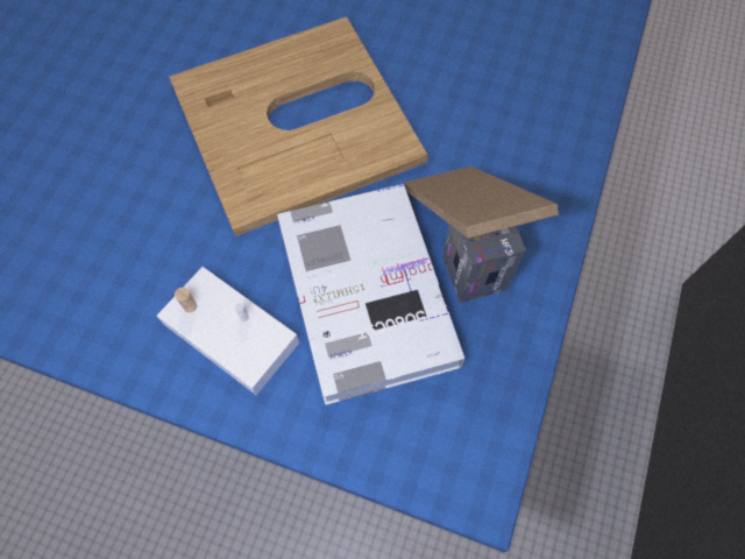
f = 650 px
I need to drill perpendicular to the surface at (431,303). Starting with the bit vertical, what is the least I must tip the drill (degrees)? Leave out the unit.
0

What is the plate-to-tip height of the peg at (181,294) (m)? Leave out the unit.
0.028

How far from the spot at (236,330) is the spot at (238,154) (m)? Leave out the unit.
0.197

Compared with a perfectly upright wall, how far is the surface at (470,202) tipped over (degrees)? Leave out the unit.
44

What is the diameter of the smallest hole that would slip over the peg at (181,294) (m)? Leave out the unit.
0.013

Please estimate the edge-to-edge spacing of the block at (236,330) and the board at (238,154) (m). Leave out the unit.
0.050

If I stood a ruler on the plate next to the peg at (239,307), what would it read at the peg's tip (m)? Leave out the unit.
0.025

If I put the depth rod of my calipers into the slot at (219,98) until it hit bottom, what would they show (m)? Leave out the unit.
0.010

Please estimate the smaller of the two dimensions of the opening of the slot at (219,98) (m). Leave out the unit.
0.012

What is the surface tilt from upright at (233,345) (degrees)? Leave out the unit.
90

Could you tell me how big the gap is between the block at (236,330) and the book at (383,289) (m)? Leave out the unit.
0.009

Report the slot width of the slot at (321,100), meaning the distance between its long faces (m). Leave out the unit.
0.048

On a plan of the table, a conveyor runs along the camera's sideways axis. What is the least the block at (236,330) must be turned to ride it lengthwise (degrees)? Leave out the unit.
36

